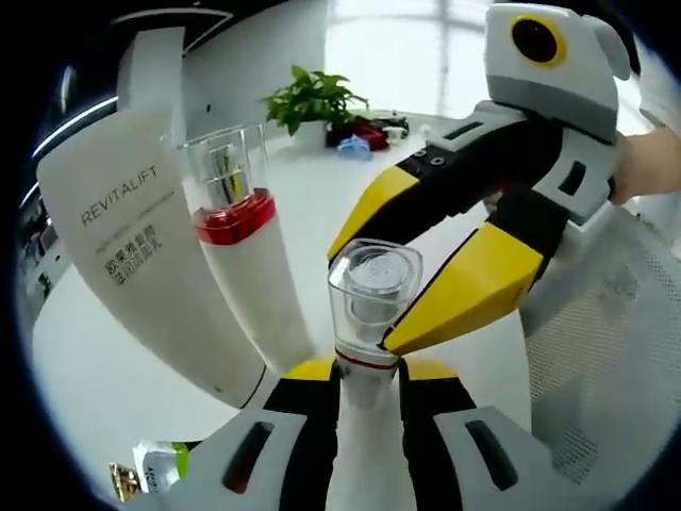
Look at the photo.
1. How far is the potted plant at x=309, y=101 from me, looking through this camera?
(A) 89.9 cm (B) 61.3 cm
B
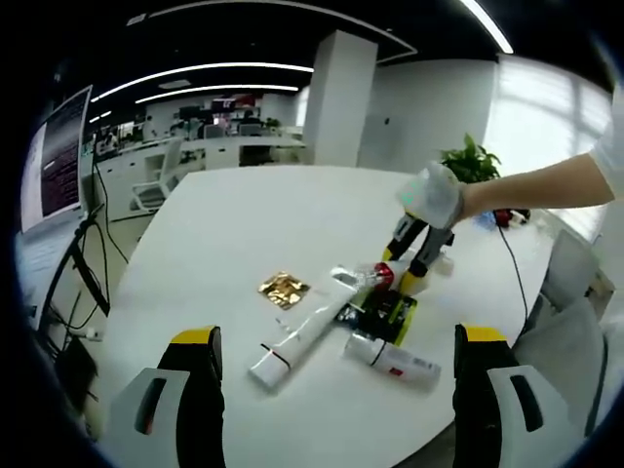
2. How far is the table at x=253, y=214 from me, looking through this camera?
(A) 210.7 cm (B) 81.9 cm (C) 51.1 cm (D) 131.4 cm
C
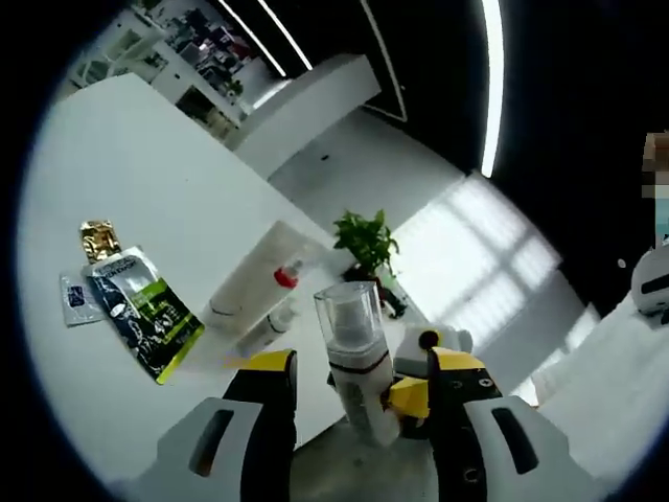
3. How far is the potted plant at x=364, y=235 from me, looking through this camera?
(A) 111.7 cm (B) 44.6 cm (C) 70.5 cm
A
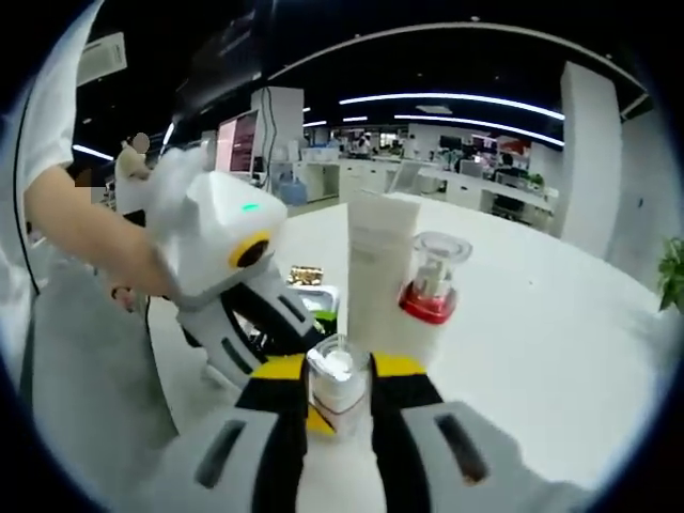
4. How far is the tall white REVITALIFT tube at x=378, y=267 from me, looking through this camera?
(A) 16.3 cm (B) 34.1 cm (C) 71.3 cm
A
